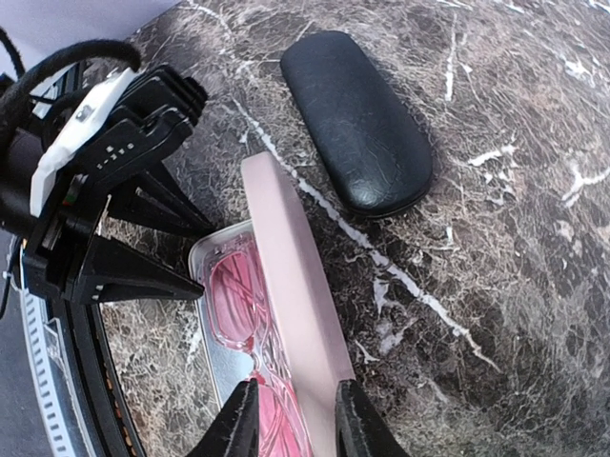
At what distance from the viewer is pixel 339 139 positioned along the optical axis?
0.181 m

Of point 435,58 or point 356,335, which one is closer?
point 356,335

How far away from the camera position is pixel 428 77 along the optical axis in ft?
0.726

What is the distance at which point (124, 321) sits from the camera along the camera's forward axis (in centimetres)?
22.4

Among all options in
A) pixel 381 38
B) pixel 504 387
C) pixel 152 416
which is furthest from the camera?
pixel 381 38

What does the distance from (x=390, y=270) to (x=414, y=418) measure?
89 mm

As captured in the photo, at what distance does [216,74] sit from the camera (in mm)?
282

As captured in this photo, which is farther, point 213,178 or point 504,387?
point 213,178

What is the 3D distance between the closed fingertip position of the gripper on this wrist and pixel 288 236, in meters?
0.056

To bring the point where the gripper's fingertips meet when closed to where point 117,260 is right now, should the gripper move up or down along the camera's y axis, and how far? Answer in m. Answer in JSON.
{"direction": "up", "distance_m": 0.037}

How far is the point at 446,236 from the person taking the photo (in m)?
0.183

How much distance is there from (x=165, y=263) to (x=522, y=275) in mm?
242

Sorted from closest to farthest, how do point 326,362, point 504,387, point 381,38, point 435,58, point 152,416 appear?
point 326,362
point 504,387
point 152,416
point 435,58
point 381,38

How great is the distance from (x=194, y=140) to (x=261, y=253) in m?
0.179

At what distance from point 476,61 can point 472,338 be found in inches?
8.34

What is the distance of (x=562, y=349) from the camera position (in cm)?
14.0

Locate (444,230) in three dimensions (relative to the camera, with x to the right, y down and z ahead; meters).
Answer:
(0.090, 0.001, 0.184)

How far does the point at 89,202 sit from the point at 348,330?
0.514 feet

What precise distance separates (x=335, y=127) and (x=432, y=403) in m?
0.169

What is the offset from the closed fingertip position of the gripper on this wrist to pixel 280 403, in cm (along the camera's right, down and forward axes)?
(-0.9, 4.6, 7.3)

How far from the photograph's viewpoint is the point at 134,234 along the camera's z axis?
0.246m

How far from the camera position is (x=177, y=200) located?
7.56 inches

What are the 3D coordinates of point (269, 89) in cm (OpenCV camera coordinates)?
(-2.3, -11.8, 25.7)

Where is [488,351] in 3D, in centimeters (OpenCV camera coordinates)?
(11.0, 7.0, 15.5)

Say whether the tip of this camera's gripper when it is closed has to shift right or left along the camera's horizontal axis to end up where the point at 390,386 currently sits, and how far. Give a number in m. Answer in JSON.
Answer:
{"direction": "right", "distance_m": 0.053}

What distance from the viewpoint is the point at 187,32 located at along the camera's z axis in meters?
0.328

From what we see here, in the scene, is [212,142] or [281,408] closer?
[281,408]
